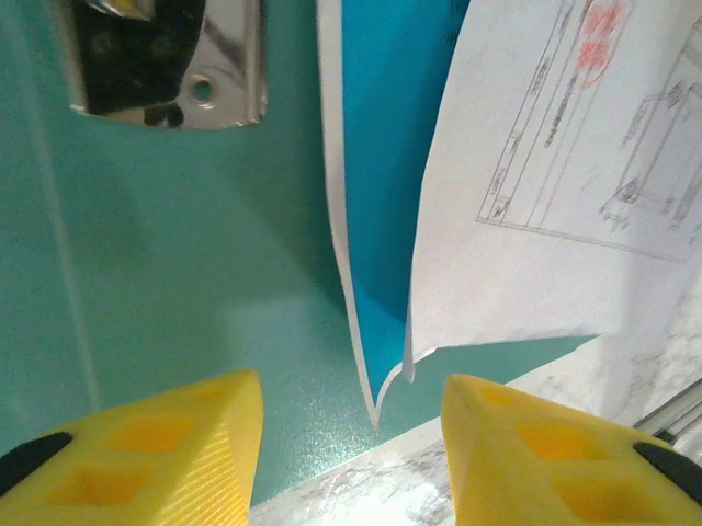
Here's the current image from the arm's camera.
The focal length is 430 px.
Would it be wrong to say the gripper is to the left of the dark teal folder at (x=143, y=274) in the wrist camera image?
yes

Should the operator aim the camera further right or left to frame the dark teal folder at (x=143, y=274) in the middle?
left

